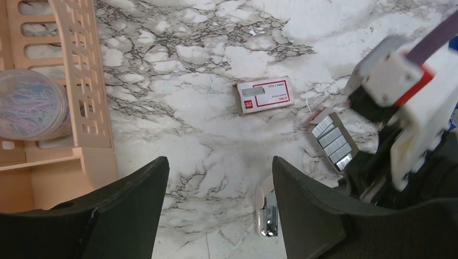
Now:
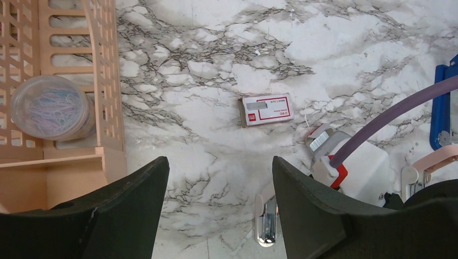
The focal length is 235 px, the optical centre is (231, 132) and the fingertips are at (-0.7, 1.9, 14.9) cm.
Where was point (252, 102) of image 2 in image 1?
[248, 88]
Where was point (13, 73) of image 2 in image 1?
out of view
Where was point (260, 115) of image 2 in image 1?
[257, 102]
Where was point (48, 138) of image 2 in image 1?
[26, 139]
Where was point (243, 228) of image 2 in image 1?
[244, 221]
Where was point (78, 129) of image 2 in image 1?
[57, 127]
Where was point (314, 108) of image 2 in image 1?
[315, 91]
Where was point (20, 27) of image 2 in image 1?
out of view
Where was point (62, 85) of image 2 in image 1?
[35, 80]
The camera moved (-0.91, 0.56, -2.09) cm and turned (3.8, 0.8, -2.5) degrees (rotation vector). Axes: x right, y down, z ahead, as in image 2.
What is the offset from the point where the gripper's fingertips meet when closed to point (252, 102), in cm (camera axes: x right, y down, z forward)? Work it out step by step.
Match in image 1: (248, 88)
Lens distortion: small
With the camera's turn undone = (248, 88) rotated by (-3.8, -0.8, 2.5) degrees = (246, 105)
Shift in x = 246 - 252 = -6 px, too small to triangulate
Depth ≈ 30.2 cm
Right of the camera = (x - centre x) · depth / focal length = (252 - 231) · 30.2 / 235 = 2.7 cm
Down from the camera = (y - centre y) · depth / focal length = (102 - 132) · 30.2 / 235 = -3.9 cm
Offset = (right, down, depth) - fingertips = (2.7, -3.9, 30.2) - (-0.7, 1.9, 14.9) = (3.4, -5.8, 15.3) cm
Is that point where the fingertips would close? no
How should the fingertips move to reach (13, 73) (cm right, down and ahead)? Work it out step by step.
Match in image 1: out of view, so can't triangulate
Depth ≈ 22.0 cm
Right of the camera ≈ -20.6 cm
Down from the camera ≈ -5.6 cm
Offset = (right, down, depth) - fingertips = (-20.6, -5.6, 22.0) - (-0.7, 1.9, 14.9) = (-19.9, -7.5, 7.1) cm
Is that point where the fingertips would close? no
